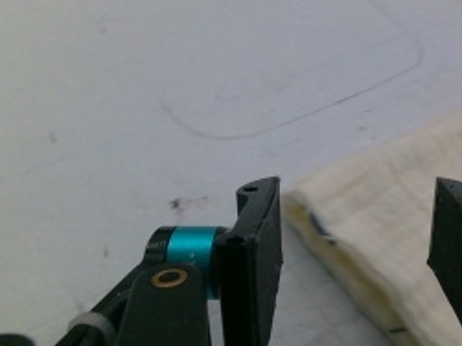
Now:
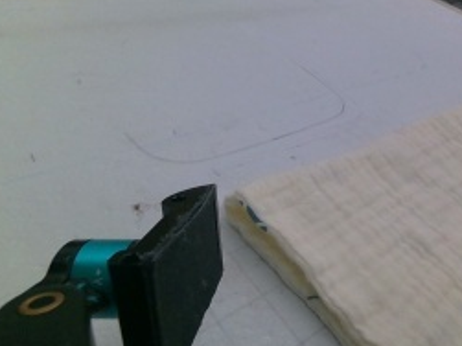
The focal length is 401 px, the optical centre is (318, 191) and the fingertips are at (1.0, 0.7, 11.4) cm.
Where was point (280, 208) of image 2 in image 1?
[350, 213]
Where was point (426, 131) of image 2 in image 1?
out of view
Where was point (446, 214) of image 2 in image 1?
out of view
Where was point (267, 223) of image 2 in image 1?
[336, 236]
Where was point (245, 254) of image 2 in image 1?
[309, 268]
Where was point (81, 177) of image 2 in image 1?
[110, 163]
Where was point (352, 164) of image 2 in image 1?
[440, 145]
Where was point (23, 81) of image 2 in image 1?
[38, 33]
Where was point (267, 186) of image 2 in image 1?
[334, 182]
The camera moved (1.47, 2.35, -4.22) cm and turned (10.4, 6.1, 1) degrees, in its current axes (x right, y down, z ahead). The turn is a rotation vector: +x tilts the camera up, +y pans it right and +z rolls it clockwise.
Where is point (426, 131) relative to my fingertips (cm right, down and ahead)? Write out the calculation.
In image 1: out of view, so can't triangulate
Estimated depth ≈ 27.2 cm
Right of the camera = (x - centre x) · depth / focal length = (426 - 318) · 27.2 / 401 = 7.3 cm
Down from the camera = (y - centre y) · depth / focal length = (131 - 191) · 27.2 / 401 = -4.1 cm
From the fingertips = (right, down, depth) - fingertips = (7.3, -4.1, 27.2) - (1.0, 0.7, 11.4) = (6.3, -4.8, 15.8) cm
Would closing now pinch that exact spot? no
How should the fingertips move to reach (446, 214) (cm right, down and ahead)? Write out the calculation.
In image 1: out of view, so can't triangulate
Estimated depth ≈ 21.6 cm
Right of the camera = (x - centre x) · depth / focal length = (446 - 318) · 21.6 / 401 = 6.9 cm
Down from the camera = (y - centre y) · depth / focal length = (214 - 191) · 21.6 / 401 = 1.2 cm
From the fingertips = (right, down, depth) - fingertips = (6.9, 1.2, 21.6) - (1.0, 0.7, 11.4) = (5.9, 0.5, 10.2) cm
Would closing now pinch that exact spot? no
